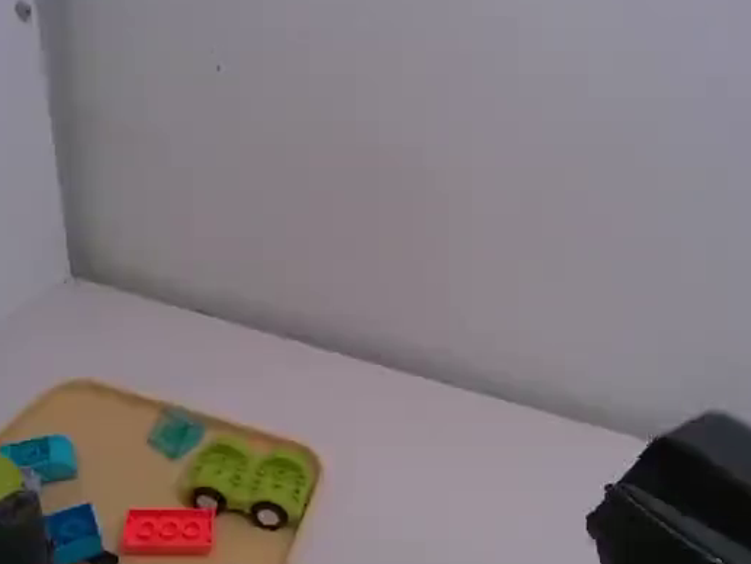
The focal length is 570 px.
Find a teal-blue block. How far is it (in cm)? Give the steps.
Position in the image: (50, 455)
Edges: (34, 439), (41, 480)
Size in the image = √((41 - 34)² + (480 - 439)²) = 42 px
True size ≈ 3.3 cm
Depth = focal length · true size / size in the image = 570 · 3.3 / 42 = 44.8 cm
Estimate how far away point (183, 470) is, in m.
0.47
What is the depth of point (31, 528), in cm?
9.0
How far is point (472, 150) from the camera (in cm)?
53.0
